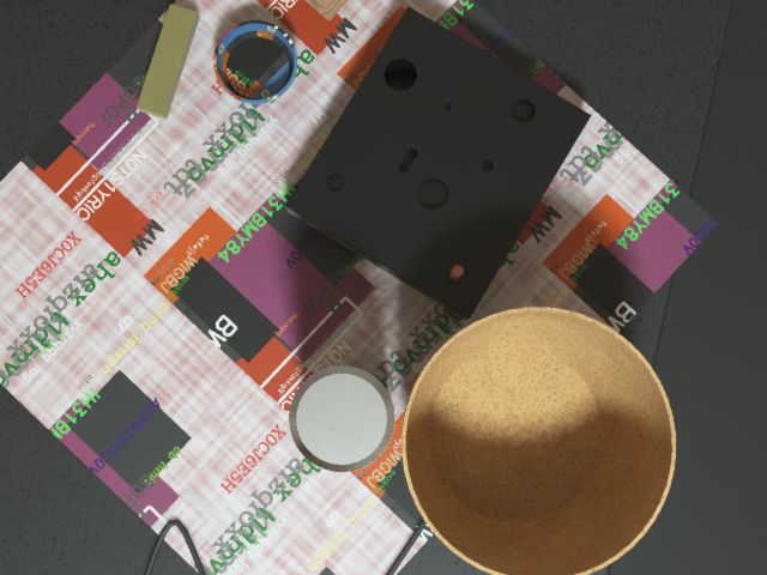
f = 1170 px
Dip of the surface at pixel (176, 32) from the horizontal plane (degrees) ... 0 deg
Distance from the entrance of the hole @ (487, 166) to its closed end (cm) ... 0.5 centimetres
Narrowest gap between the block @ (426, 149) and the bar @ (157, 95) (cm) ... 9.5 centimetres
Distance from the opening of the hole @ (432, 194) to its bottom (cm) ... 0.6 centimetres
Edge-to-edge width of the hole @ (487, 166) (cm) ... 0.7 centimetres
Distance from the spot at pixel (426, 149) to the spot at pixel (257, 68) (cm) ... 12.0 centimetres
